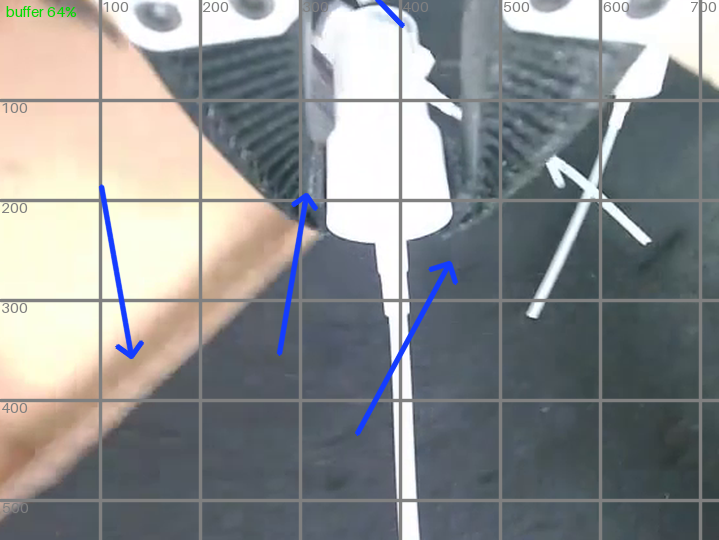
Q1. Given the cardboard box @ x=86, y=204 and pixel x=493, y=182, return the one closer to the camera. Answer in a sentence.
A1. Comparing the cardboard box @ x=86, y=204 with pixel x=493, y=182, the nearer to the camera is pixel x=493, y=182.

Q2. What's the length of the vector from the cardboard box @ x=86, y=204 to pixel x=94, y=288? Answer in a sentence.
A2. Pixel x=94, y=288 lies at a distance from the cardboard box @ x=86, y=204 of about 0.032 m.

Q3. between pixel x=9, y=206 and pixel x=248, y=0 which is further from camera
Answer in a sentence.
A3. In terms of distance to the camera, between pixel x=9, y=206 and pixel x=248, y=0 the larger belongs to pixel x=9, y=206.

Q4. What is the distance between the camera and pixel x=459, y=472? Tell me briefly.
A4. The depth of pixel x=459, y=472 is 0.229 m.

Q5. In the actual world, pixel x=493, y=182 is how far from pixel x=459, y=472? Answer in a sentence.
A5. In the real scene, pixel x=493, y=182 and pixel x=459, y=472 are separated by 0.152 m, point to point.

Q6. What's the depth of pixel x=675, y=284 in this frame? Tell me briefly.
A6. The distance between the lens and pixel x=675, y=284 is 0.237 m.

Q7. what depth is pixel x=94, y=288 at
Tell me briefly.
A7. Pixel x=94, y=288 is at a depth of 0.228 m.

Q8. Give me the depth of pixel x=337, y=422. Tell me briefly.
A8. The camera is separated from pixel x=337, y=422 by 0.228 m.

